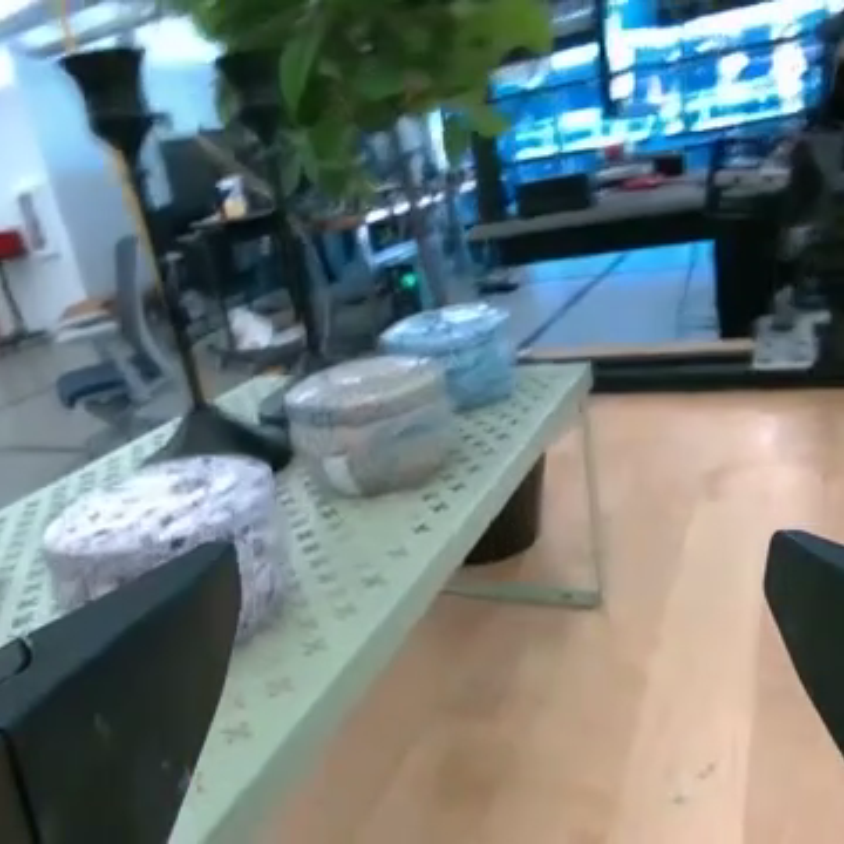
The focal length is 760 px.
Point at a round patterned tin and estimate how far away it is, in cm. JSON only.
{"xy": [191, 502], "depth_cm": 19.0}
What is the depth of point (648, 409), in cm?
70.4
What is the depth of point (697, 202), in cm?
102.8
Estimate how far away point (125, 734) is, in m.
0.076
